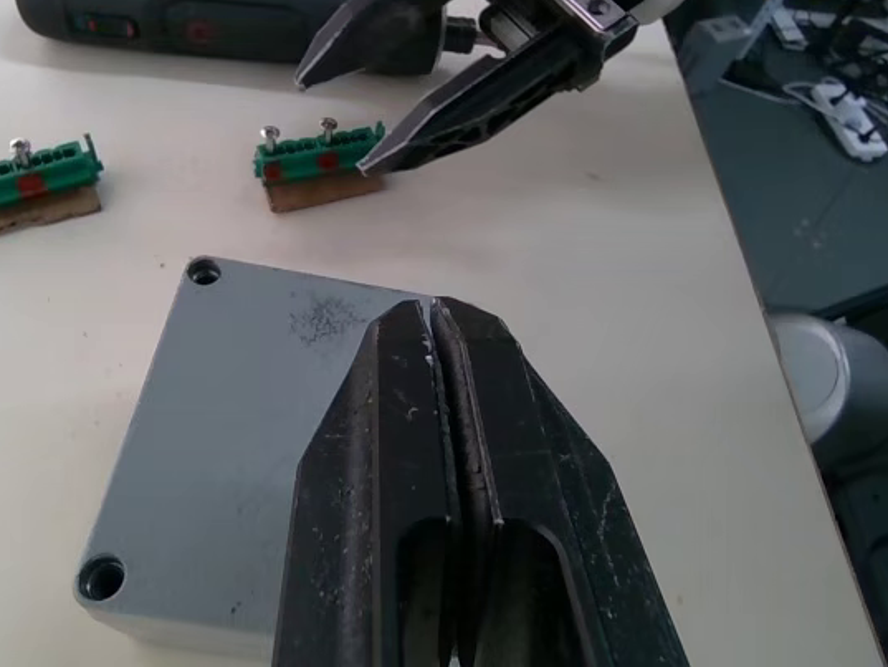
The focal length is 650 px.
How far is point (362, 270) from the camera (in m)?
0.225
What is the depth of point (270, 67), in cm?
27.8
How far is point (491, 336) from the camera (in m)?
0.077
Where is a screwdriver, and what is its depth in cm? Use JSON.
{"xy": [184, 5], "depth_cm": 24.9}
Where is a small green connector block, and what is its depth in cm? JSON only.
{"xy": [308, 158], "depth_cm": 23.0}
